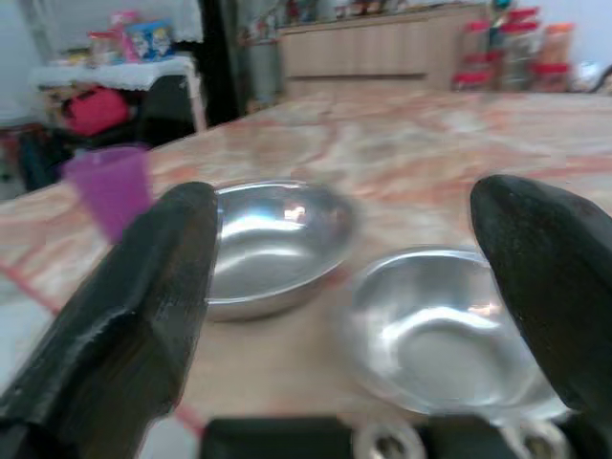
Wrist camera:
Estimate the distance between the camera and point (459, 309). I need it in centimeters. -> It's about 20.9 centimeters away.
Say how far point (321, 132) is from point (456, 400). I need it in centimeters. -> Best guess: 51.5 centimeters.
Next, the distance between point (459, 309) and point (400, 350). I need it in centimeters. -> roughly 4.1 centimeters
For this photo, is point (444, 188) or point (467, 372) closer to the camera? -> That would be point (467, 372).
is point (401, 344) nearer to camera compared to point (321, 132)
Reply YES or NO. -> YES
what is distance between point (401, 344) and point (467, 372)
I need it in centimeters. -> roughly 3.3 centimeters
Compute the depth of point (400, 350) in camera coordinates. I need it in centimeters. -> Close to 19.8 centimeters.
